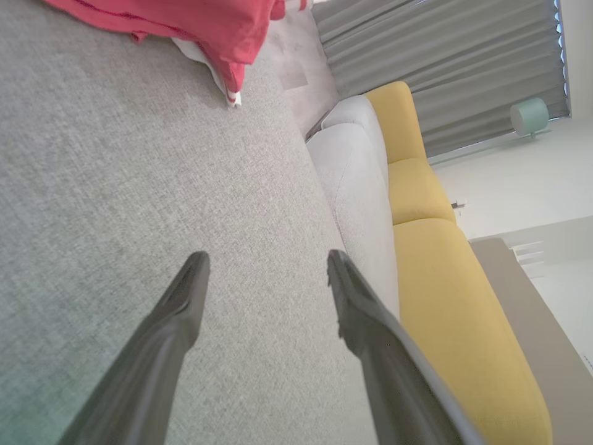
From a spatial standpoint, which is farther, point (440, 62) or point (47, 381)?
point (440, 62)

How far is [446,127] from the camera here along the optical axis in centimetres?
346.2

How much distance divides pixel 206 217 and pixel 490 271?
183.8 centimetres

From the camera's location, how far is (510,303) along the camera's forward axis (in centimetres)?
140.1

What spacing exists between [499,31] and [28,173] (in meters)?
3.97

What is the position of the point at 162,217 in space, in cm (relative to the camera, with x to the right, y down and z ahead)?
(-6.1, -0.2, 13.2)

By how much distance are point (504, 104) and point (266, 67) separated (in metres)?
3.80

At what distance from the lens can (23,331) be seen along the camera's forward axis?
79mm

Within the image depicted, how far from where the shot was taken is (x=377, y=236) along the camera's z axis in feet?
2.74

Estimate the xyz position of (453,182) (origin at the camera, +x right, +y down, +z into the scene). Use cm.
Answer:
(135.4, -34.9, 277.3)

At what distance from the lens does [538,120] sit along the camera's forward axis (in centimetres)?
278.6

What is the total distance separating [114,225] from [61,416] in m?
0.07

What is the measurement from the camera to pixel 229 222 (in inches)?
6.90

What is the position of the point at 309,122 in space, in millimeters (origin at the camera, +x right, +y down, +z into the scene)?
(76, -634, 1961)

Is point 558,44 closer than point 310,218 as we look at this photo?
No

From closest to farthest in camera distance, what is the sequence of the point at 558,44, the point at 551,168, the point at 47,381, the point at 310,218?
the point at 47,381
the point at 310,218
the point at 551,168
the point at 558,44

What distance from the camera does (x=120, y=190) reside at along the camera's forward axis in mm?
116

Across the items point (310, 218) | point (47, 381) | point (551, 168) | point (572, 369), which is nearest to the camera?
point (47, 381)

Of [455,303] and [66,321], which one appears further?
[455,303]

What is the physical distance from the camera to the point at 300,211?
0.929 feet

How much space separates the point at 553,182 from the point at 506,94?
1.51 meters

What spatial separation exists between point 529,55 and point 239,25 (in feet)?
13.04

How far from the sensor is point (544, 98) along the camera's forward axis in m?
3.18
